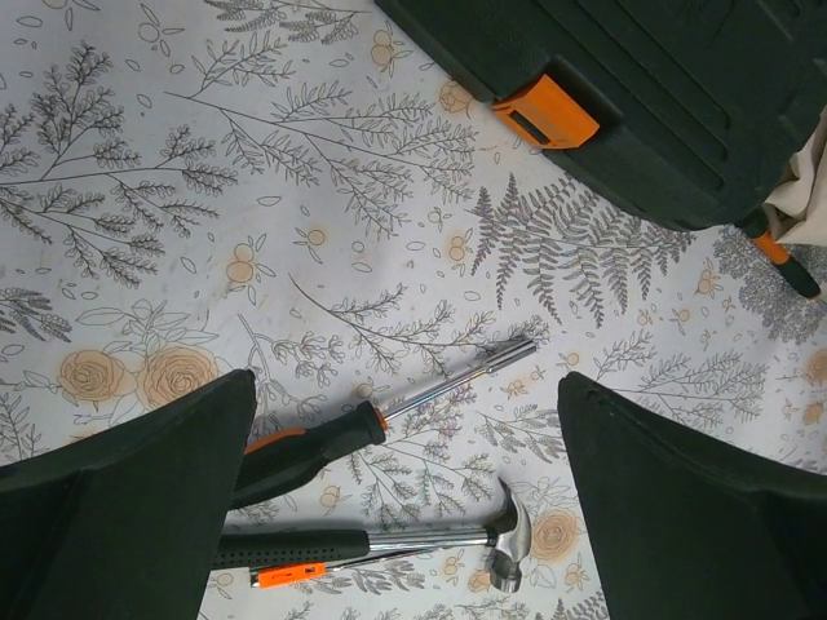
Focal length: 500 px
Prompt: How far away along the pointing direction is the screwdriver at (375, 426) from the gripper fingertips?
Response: around 44mm

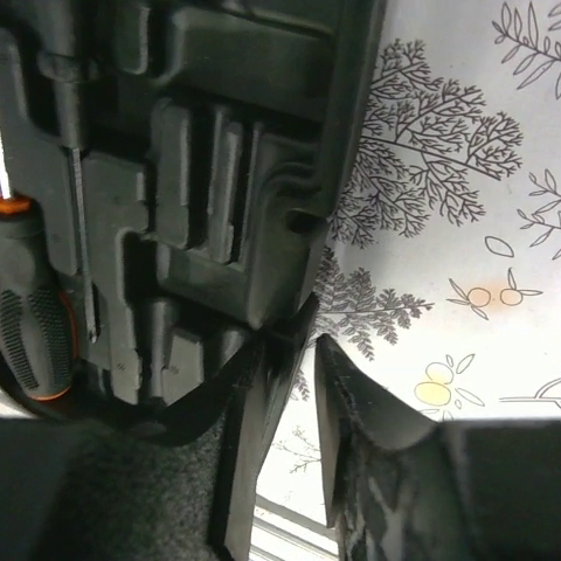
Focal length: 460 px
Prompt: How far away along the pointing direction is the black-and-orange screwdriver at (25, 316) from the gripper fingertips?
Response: around 21mm

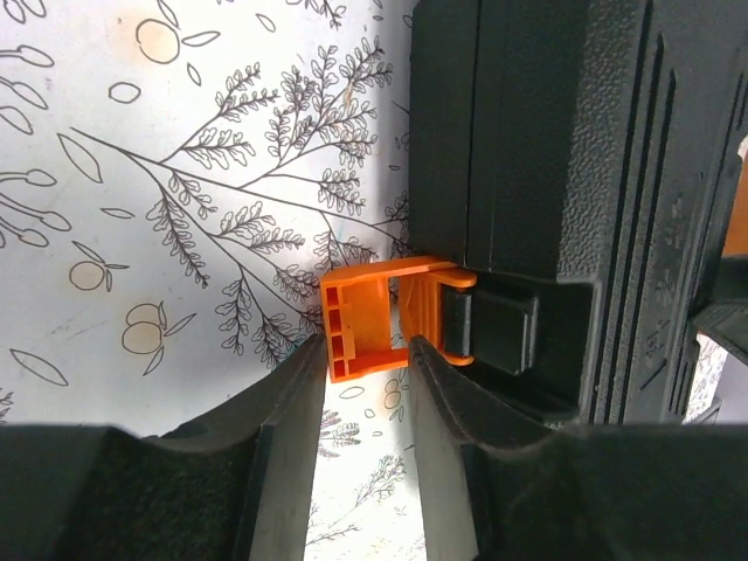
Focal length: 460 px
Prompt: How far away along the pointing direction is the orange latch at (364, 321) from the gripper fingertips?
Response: around 6mm

